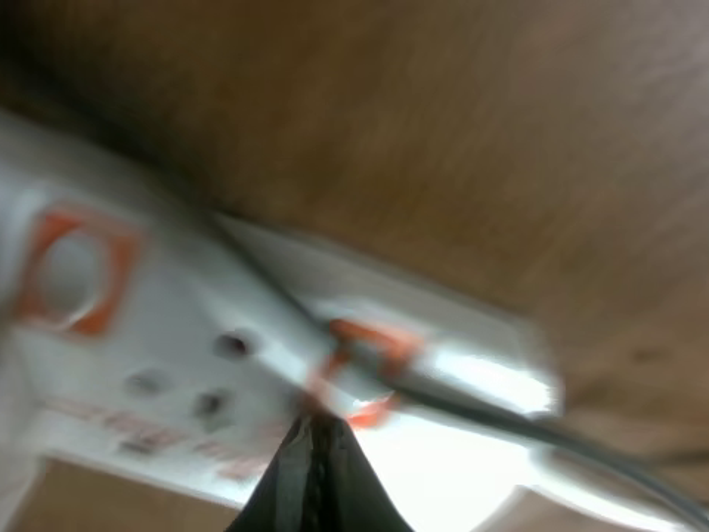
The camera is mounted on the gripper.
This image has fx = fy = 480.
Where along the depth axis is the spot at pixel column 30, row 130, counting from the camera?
about 8 centimetres
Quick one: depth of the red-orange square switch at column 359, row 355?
about 9 centimetres
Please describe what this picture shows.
The picture is a blurry close-up of a pale, shiny object with orange square markings and small dark holes, lying on a brown surface with a dark cable crossing over it and the dark tip of a gripper at the bottom edge.
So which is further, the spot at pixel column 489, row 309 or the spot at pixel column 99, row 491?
the spot at pixel column 99, row 491
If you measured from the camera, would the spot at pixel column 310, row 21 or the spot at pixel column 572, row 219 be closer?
the spot at pixel column 310, row 21
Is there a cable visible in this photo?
Yes, a thin dark cable runs diagonally across the photo.
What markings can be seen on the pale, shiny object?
Orange square outlines and faint reddish lettering
